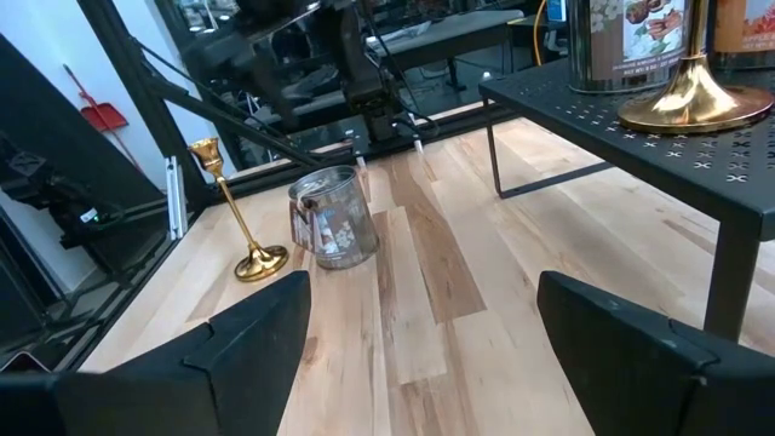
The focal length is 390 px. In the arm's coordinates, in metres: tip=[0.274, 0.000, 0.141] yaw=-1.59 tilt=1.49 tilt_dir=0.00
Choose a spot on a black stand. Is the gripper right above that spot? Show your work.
Black stand: pixel (678, 133)
Going straight down, the gripper lands: below the picture
Error right in the picture ≈ 0.131 m
Error up in the picture ≈ 0.104 m
Picture right, in the arm's axes = (cos(yaw), sin(yaw)) = (cos(-1.59), sin(-1.59)) = (-0.019, -1.000)
Picture up, in the arm's axes = (-sin(yaw), cos(yaw)) = (1.000, -0.019)
Move = error right × picture right + error up × picture up = 0.131 × (-0.019, -1.000) + 0.104 × (1.000, -0.019) = (0.102, -0.133) m
Goal = tip + move = (0.274, 0.000) + (0.102, -0.133) = (0.376, -0.133) m
Distance to move = √(0.102² + (-0.133)²) = 0.168 m
Lined up (within 0.02 m)? 0.168 ≥ 0.02, so no
